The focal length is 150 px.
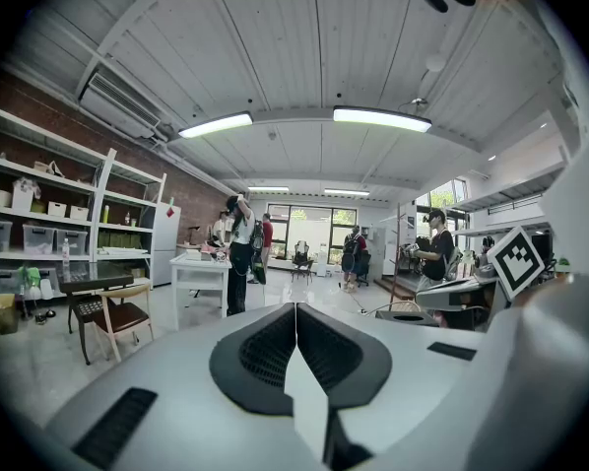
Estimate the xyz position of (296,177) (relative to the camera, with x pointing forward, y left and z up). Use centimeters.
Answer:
(360.9, -6.0, 146.5)

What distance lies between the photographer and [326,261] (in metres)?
4.789

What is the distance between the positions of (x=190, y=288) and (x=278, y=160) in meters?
3.019

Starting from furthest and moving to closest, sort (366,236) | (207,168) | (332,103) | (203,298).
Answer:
(366,236), (207,168), (203,298), (332,103)

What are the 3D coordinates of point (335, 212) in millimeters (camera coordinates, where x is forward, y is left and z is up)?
(4772, -1353, 766)

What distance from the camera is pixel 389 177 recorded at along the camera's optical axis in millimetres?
3258

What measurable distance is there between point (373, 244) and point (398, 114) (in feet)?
13.358

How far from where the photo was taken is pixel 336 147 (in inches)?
97.27

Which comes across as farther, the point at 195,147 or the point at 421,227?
the point at 421,227

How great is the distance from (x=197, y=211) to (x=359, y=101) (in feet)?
13.842

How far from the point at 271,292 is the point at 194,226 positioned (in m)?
2.652

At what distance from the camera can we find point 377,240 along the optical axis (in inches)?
178.97

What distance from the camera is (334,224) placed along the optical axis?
4.780m

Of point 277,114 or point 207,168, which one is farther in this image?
point 207,168

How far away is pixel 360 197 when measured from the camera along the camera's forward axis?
457.2 cm

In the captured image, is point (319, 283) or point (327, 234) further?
point (327, 234)

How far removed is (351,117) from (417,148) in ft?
5.488

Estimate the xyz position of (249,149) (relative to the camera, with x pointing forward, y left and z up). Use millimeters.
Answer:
(2772, 943, 1802)

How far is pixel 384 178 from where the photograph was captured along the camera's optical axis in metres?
3.278

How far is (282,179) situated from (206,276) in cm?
295.7

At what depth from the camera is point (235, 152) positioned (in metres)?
2.875

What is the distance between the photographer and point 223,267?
54.67 inches

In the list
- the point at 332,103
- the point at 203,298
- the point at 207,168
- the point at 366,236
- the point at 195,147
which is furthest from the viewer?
the point at 366,236
